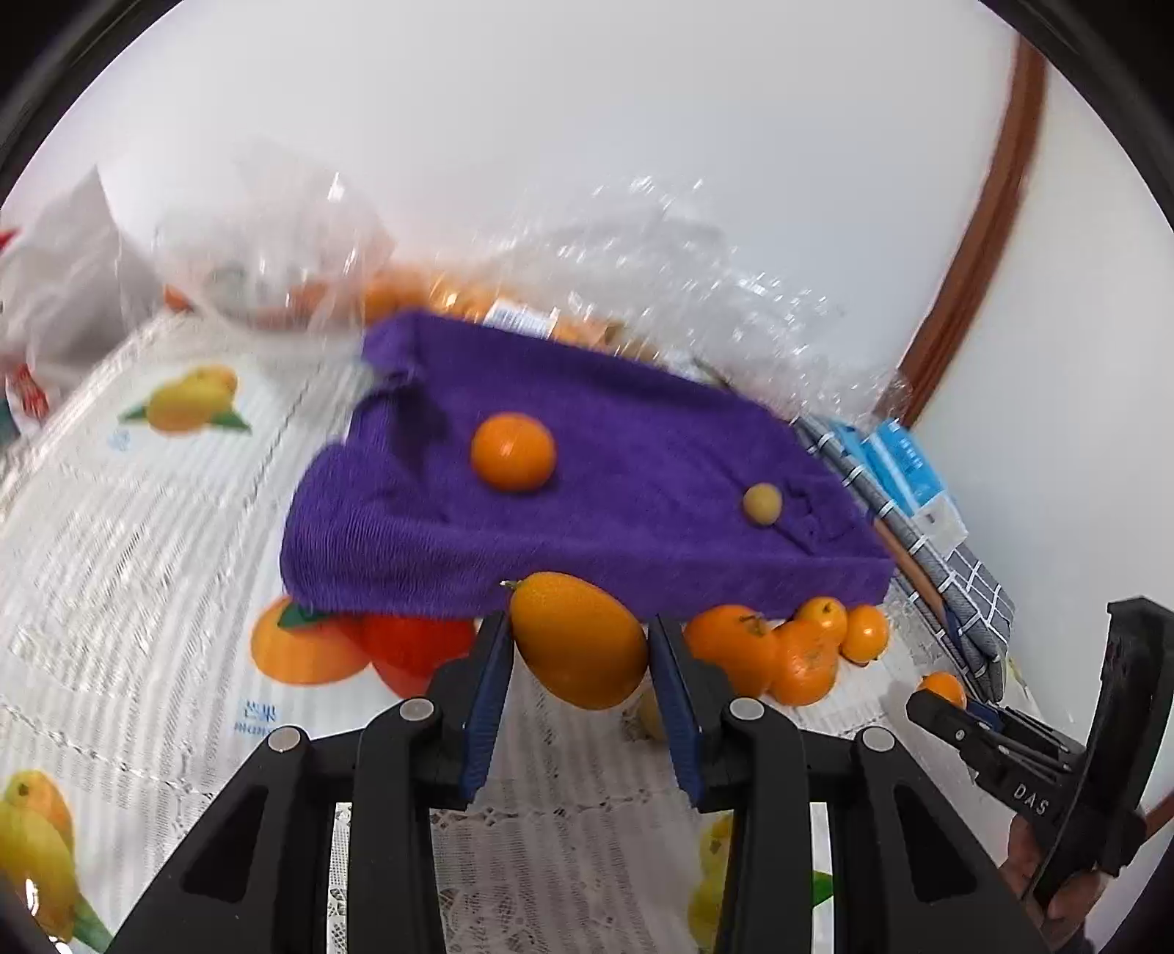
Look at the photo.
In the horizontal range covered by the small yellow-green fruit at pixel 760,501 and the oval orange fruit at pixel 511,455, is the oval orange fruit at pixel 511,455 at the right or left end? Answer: left
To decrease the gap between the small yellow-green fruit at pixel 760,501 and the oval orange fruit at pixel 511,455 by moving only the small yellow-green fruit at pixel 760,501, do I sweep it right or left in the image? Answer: left
